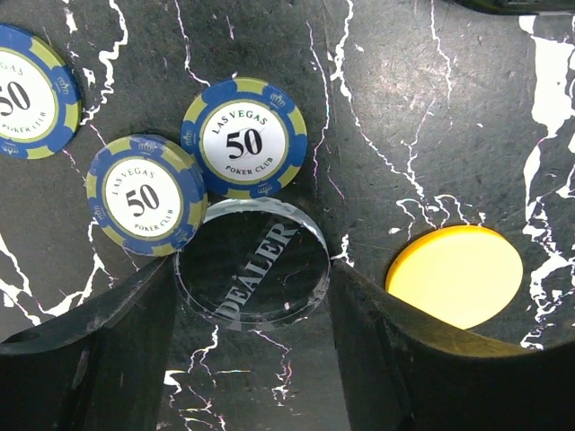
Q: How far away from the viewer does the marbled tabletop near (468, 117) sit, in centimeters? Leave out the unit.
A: 12.5
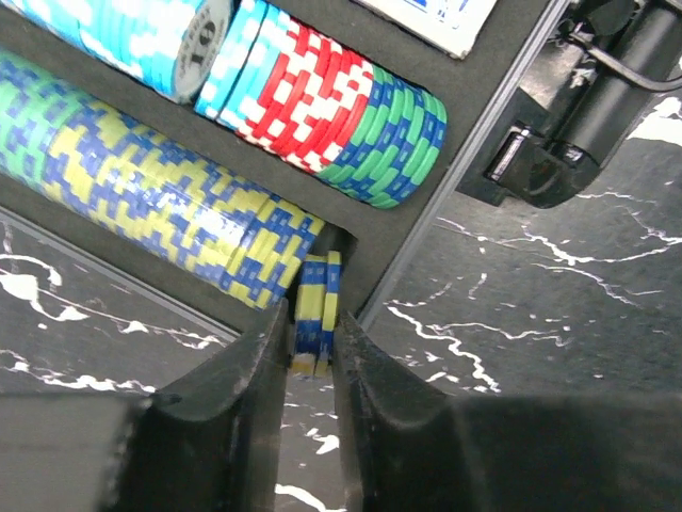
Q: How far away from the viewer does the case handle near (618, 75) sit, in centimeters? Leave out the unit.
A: 16.7
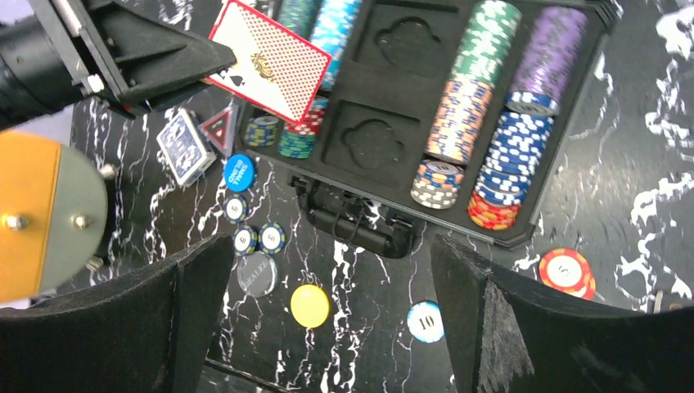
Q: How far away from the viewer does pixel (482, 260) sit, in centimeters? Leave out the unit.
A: 10.8
